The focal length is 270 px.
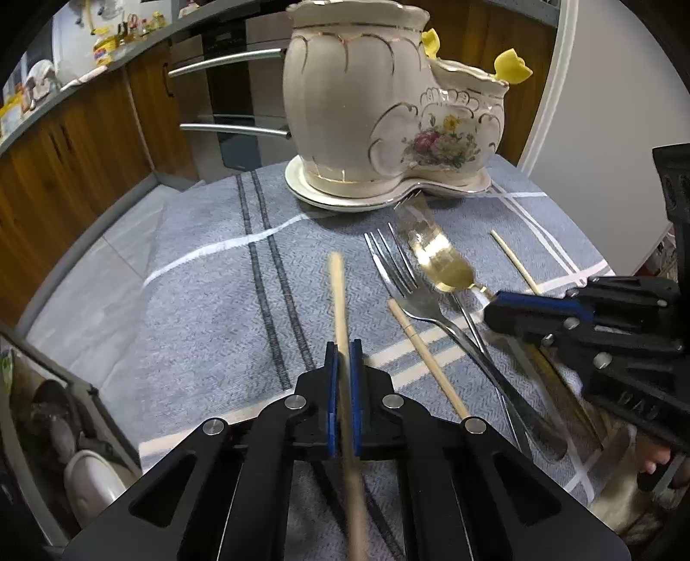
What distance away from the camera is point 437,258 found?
5.68 inches

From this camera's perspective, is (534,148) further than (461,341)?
Yes

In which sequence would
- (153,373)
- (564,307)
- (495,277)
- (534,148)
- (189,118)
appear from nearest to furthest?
(564,307)
(153,373)
(495,277)
(534,148)
(189,118)

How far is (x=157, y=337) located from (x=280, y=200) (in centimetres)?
13.8

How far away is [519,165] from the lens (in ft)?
1.053

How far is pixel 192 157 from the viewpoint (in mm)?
831

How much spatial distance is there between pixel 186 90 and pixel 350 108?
0.886 meters

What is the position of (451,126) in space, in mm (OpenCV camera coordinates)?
(72, -107, 145)

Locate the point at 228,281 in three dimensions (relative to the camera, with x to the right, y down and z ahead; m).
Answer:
(-0.073, -0.002, 0.155)

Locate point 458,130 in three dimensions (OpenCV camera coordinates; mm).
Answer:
(77, -105, 147)

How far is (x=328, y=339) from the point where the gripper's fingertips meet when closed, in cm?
1.2

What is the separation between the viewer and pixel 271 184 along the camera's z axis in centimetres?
21.3

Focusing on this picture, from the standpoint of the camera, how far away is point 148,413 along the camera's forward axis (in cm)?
10.1

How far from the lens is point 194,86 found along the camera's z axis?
556mm

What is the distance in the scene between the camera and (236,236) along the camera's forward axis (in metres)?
0.178

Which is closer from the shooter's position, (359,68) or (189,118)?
(359,68)

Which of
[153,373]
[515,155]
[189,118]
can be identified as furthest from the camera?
[189,118]

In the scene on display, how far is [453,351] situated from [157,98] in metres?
1.215

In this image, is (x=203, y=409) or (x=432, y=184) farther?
(x=432, y=184)

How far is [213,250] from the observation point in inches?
6.66

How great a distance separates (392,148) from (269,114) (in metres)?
0.587

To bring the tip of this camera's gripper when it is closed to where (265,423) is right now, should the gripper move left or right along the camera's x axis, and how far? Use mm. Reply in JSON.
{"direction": "left", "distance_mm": 24}

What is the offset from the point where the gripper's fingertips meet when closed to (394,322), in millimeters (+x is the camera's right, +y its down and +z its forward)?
(28, -14, 14)

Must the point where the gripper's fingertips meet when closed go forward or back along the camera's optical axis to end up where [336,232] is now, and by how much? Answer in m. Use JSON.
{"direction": "forward", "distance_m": 0.055}

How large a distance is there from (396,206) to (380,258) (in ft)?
0.193

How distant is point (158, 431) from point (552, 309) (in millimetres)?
204

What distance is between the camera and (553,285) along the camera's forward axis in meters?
0.165
